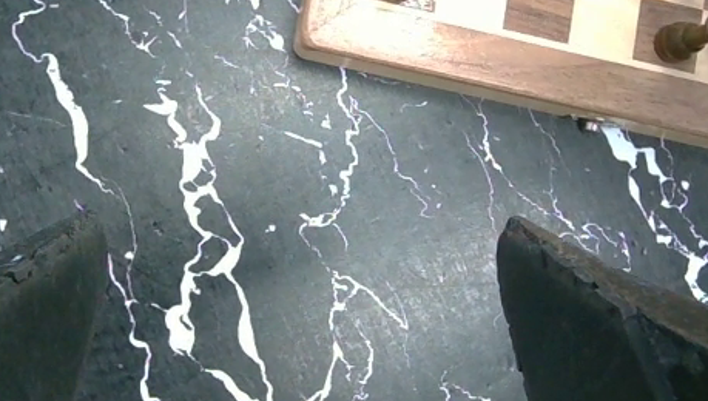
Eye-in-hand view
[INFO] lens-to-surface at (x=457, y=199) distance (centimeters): 31
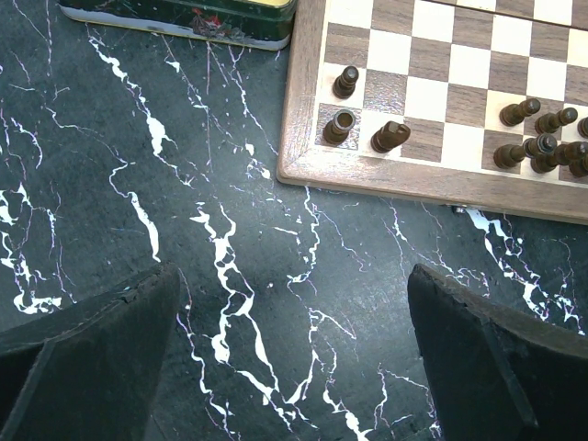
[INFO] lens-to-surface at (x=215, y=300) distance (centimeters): 29
